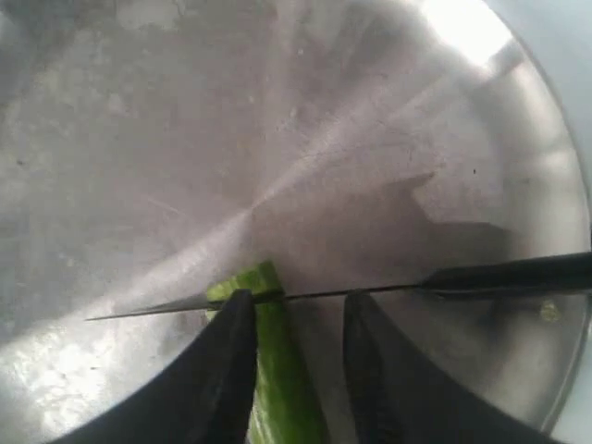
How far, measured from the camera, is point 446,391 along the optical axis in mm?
73

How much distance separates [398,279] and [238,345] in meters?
0.095

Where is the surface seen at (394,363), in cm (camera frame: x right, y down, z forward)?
(1.8, 2.9, 8.2)

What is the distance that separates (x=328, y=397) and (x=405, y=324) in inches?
1.50

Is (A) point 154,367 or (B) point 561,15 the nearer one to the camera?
(A) point 154,367

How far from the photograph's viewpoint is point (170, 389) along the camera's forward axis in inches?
2.88

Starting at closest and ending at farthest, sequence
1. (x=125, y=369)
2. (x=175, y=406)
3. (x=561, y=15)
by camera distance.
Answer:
(x=175, y=406) → (x=125, y=369) → (x=561, y=15)

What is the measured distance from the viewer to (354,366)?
102 millimetres

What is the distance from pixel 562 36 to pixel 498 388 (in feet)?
0.485

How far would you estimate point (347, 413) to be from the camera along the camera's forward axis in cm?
16.0

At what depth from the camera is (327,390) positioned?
0.162 meters

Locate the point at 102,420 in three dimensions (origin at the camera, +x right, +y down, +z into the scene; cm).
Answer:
(-2.7, 3.1, 6.5)

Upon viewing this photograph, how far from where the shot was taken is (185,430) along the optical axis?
61mm

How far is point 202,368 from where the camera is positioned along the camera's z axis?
0.262ft

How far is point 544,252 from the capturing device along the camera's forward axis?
0.583 ft

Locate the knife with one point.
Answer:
(508, 276)

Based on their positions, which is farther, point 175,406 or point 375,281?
point 375,281

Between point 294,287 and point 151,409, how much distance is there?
102mm

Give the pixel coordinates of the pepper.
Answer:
(277, 370)
